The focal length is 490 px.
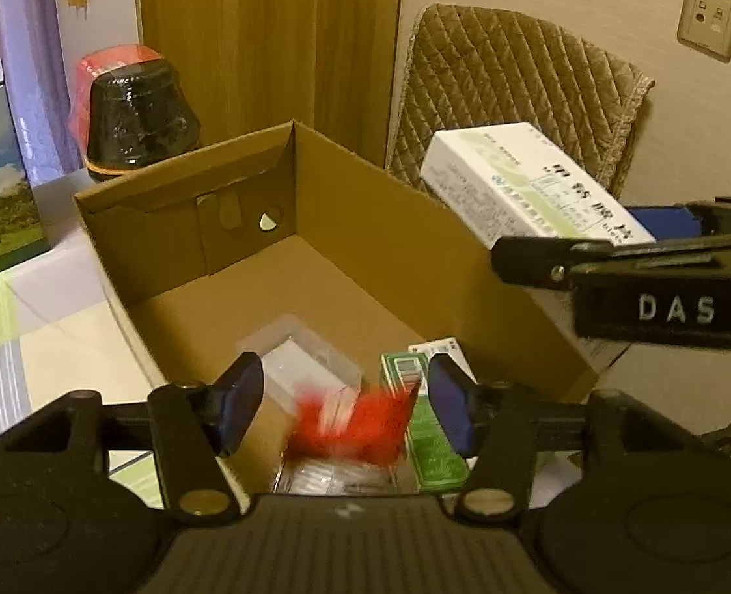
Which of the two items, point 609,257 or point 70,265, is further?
point 70,265

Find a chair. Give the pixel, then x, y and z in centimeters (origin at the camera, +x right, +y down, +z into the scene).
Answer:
[513, 91], at (22.7, -30.6, 66.3)

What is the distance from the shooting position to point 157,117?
41.1cm

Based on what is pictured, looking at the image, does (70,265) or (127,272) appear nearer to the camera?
(127,272)

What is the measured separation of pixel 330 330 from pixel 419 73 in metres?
0.56

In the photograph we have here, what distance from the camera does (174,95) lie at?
426 millimetres

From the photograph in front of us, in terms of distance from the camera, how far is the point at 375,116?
942 millimetres

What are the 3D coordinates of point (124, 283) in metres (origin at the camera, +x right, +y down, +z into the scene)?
(-0.209, -0.008, 0.387)

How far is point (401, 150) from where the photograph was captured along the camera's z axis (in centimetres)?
86.5

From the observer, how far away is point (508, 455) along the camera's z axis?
7.6cm

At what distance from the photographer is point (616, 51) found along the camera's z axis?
0.56m

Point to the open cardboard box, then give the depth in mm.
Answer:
(357,216), 409 mm

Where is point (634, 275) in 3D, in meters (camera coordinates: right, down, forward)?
(0.065, -0.004, 0.105)

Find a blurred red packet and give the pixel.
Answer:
(349,424)

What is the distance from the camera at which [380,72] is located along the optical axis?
34.43 inches

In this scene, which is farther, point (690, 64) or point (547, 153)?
point (690, 64)

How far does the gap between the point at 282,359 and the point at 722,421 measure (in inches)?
30.77

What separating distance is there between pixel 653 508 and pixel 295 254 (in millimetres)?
443

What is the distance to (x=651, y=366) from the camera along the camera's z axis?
757 mm

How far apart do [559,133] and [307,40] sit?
1.416 feet
